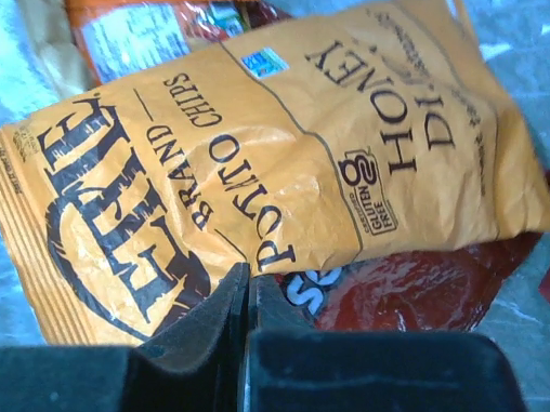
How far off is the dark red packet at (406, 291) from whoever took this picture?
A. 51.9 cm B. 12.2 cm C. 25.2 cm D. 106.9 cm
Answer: C
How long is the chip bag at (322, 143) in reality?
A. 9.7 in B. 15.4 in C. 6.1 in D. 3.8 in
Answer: A
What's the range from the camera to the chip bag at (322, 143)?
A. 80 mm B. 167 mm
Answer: B
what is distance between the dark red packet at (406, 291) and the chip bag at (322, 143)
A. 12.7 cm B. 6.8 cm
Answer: A
